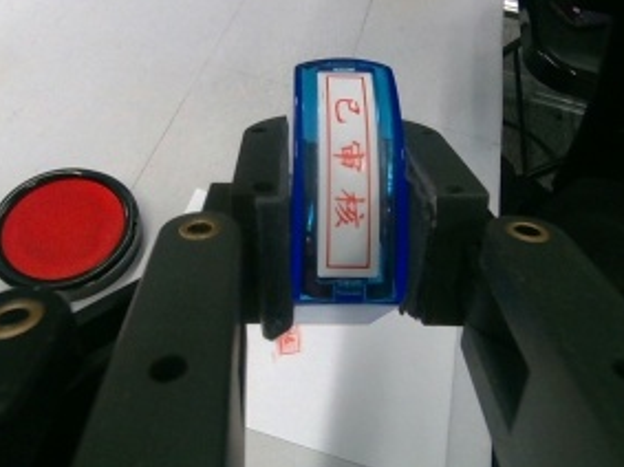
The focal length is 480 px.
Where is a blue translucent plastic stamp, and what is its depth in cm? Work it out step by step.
Location: (347, 168)
Edges: (349, 60), (349, 302)
Span in the image = 302 - 60 = 242 px
True span: about 5.3 cm
Depth = focal length * true span / span in the image = 480 * 5.3 / 242 = 10.5 cm
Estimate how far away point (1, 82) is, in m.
0.290
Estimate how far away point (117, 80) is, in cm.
30.0
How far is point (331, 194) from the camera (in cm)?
9.7
